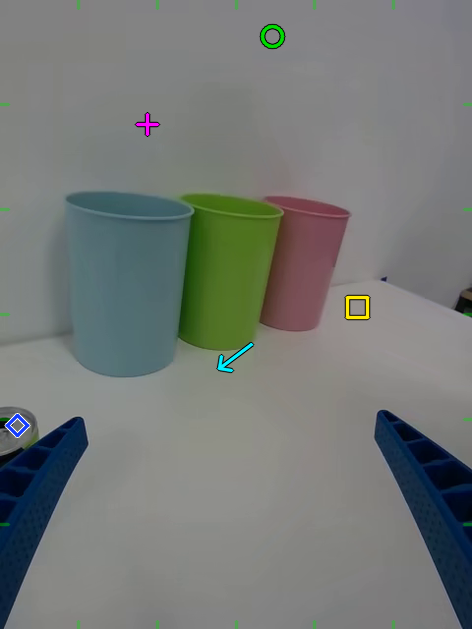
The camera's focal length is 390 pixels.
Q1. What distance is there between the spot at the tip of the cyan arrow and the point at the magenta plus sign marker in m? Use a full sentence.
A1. The distance of the spot at the tip of the cyan arrow from the point at the magenta plus sign marker is about 0.37 meters.

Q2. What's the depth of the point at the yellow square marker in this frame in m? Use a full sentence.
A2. The estimated depth of the point at the yellow square marker from the camera is 0.91 meters.

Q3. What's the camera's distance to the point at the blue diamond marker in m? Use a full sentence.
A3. From where the picture was taken, the point at the blue diamond marker is about 0.29 meters away.

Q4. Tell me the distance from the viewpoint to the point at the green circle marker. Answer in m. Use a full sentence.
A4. From the look of it, the point at the green circle marker is 0.62 meters from the camera.

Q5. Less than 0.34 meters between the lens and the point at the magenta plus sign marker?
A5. No

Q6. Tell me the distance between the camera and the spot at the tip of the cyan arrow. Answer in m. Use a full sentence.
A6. The distance from the camera to the spot at the tip of the cyan arrow is 0.58 meters.

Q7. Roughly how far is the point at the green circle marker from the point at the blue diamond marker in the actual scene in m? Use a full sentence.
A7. In the real scene, the point at the green circle marker and the point at the blue diamond marker are separated by 0.66 meters, point to point.

